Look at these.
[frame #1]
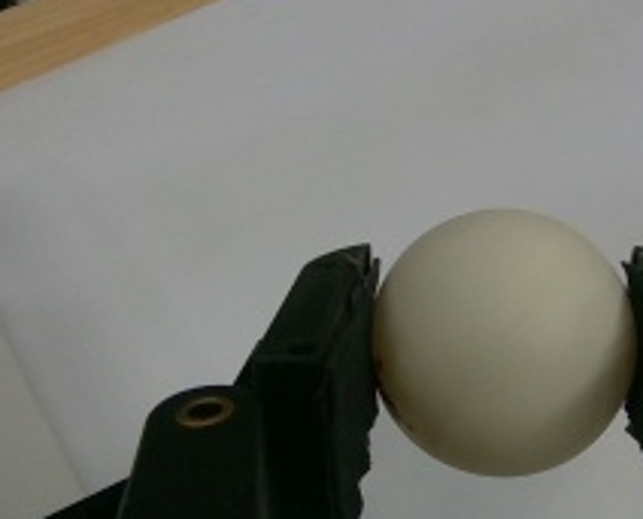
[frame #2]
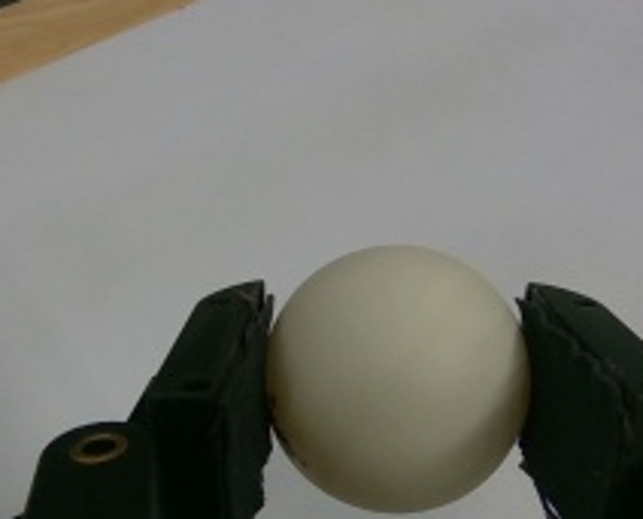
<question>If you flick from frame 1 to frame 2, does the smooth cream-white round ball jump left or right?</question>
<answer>left</answer>
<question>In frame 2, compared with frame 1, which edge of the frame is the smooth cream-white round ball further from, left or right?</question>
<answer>right</answer>
